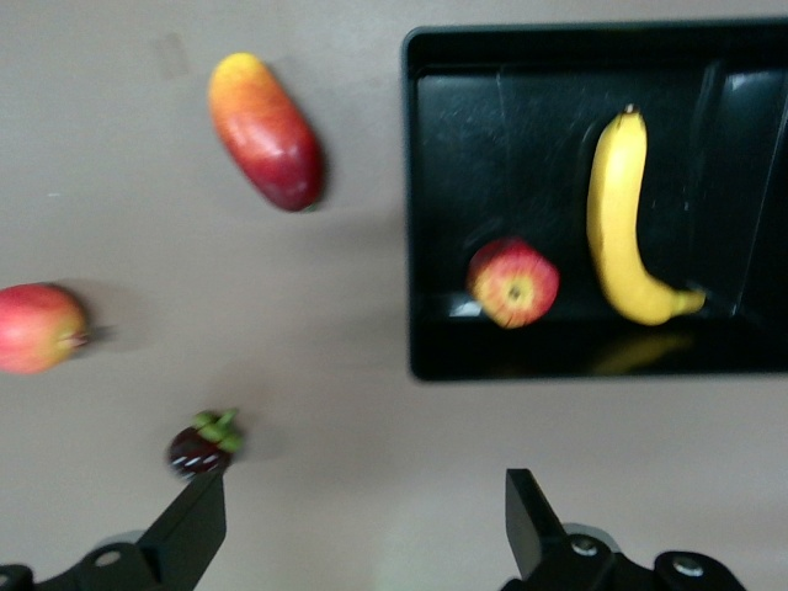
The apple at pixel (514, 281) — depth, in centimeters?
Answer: around 37.6cm
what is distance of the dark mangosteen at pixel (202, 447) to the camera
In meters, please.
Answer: around 0.453m
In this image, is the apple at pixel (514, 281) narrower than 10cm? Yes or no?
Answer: yes
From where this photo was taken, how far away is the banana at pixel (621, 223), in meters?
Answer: around 0.385m
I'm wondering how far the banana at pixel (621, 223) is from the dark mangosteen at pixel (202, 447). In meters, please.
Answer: around 0.425m
